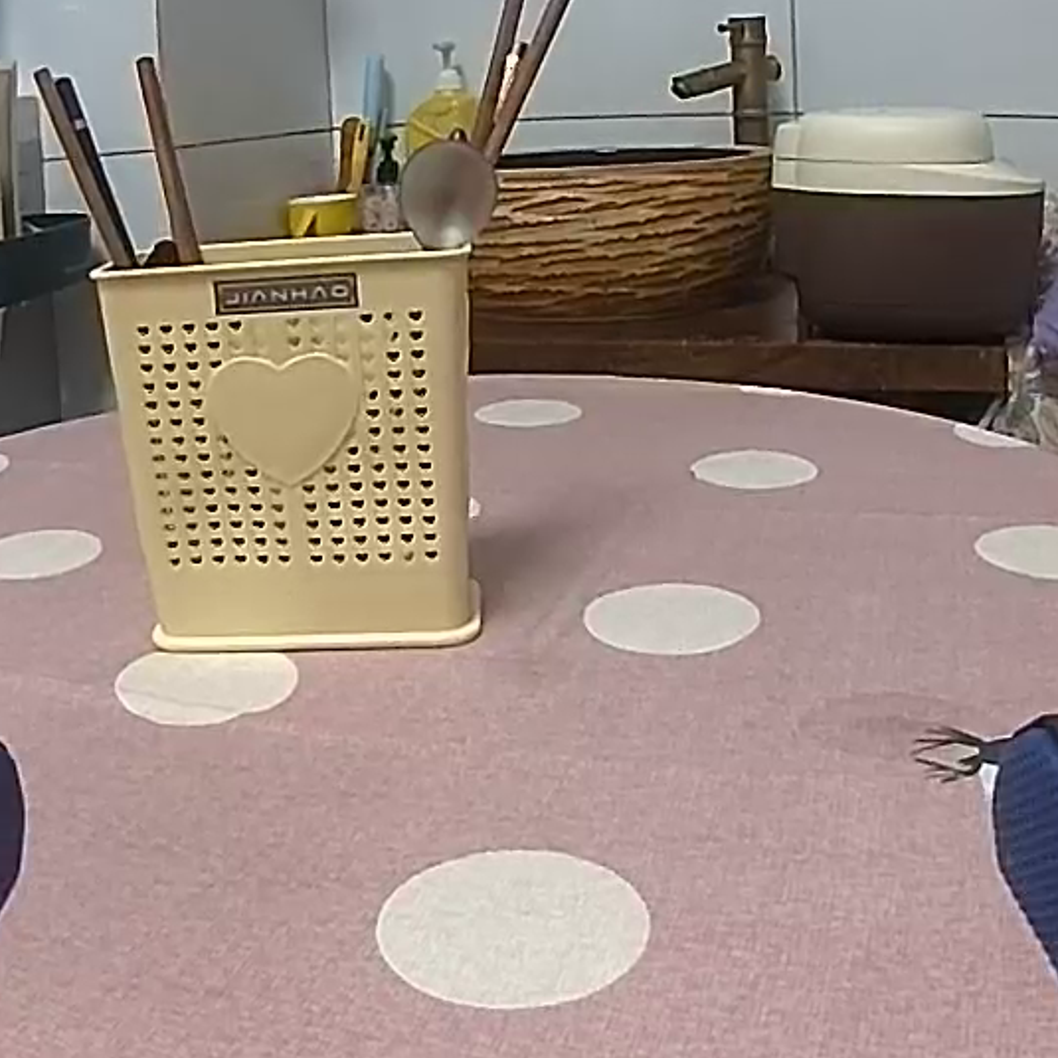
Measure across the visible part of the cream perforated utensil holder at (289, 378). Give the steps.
True span ≈ 13.1 cm
Edges: (125, 450), (465, 439)
Span in the image = sqrt((465 - 125)^2 + (450 - 439)^2) = 340 px
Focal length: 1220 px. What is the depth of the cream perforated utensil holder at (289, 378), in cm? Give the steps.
Depth = focal length * true span / span in the image = 1220 * 13.1 / 340 = 47.0 cm
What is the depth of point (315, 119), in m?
1.506
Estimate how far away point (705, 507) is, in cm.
61.1
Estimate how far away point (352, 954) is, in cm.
28.7
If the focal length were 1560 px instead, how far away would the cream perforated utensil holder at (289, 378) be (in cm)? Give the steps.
Depth = focal length * true span / span in the image = 1560 * 13.1 / 340 = 60.1 cm
